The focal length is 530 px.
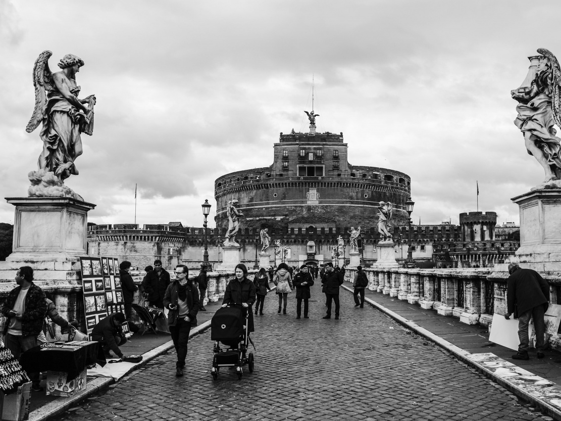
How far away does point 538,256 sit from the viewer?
8.25m

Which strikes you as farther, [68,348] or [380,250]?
[380,250]

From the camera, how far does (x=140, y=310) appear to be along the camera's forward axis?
999 cm

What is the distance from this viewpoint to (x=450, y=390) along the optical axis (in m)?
6.13

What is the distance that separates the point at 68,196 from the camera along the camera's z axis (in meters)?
8.20

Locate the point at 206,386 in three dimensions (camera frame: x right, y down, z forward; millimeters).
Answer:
(-908, 2160, 6521)

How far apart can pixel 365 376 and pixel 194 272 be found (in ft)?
42.0

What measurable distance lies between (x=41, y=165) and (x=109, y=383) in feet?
12.4

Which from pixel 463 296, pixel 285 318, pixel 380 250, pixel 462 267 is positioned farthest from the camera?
pixel 462 267

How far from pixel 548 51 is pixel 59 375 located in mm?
8921

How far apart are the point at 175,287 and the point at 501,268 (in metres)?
5.97

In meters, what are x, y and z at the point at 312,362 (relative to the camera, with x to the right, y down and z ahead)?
(0.48, 2.26, 7.91)

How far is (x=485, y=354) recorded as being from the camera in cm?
759

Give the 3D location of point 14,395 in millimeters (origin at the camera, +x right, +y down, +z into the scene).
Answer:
(-2395, 1672, 4838)

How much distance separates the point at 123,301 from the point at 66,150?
3273 mm

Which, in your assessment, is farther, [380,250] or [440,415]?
[380,250]

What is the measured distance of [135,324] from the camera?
32.9 ft

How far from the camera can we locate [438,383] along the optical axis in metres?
6.47

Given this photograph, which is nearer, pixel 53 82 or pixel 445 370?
pixel 445 370

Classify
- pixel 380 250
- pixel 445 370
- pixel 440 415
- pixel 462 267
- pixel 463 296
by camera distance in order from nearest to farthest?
1. pixel 440 415
2. pixel 445 370
3. pixel 463 296
4. pixel 380 250
5. pixel 462 267

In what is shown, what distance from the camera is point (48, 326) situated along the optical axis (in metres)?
7.14

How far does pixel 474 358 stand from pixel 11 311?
5.94 metres

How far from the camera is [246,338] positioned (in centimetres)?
812
